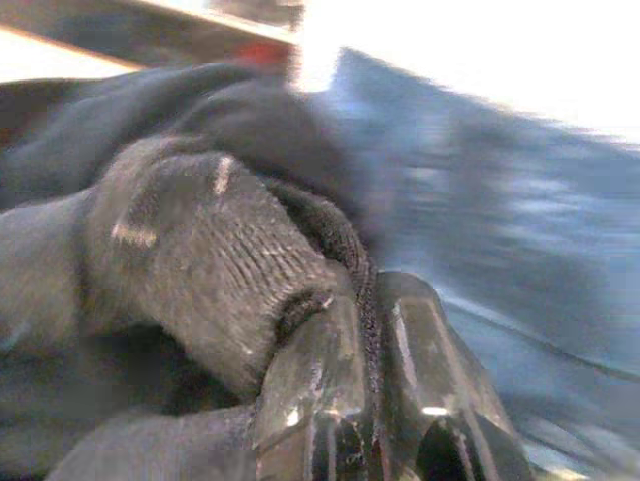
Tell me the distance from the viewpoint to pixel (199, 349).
That's 2.8 inches.
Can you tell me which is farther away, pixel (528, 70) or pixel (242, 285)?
It would be pixel (528, 70).
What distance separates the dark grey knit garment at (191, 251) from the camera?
Around 2.8 inches.
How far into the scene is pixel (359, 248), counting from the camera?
About 3.3 inches.
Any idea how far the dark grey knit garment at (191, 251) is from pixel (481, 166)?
That's roughly 11.6 inches.
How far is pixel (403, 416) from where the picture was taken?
About 2.3 inches from the camera.
